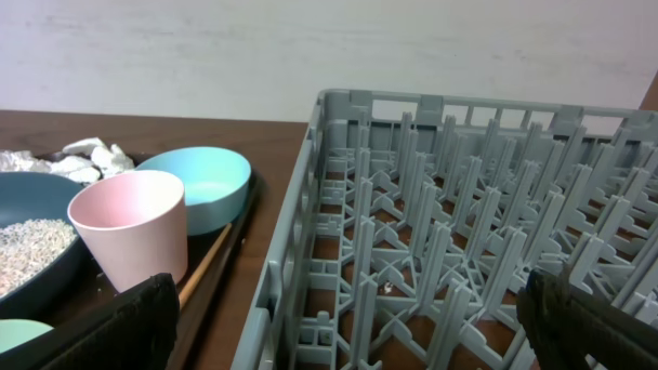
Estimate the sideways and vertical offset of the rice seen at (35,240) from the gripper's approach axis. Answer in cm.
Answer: left 28.4 and down 11.7
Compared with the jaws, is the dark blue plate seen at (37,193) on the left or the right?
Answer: left
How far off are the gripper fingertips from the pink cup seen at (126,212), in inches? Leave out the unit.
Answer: 10.4
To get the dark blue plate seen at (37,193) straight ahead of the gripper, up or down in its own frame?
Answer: down
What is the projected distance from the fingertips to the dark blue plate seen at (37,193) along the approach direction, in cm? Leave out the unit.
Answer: 22.7
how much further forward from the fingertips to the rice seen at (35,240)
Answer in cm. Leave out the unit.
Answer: 19.1
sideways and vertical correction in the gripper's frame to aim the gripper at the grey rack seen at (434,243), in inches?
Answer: right 2.5 and down 2.9
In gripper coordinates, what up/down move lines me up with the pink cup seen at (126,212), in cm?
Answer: down 7.8
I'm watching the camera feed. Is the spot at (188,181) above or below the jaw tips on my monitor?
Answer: above
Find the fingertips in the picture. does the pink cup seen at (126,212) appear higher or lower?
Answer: higher
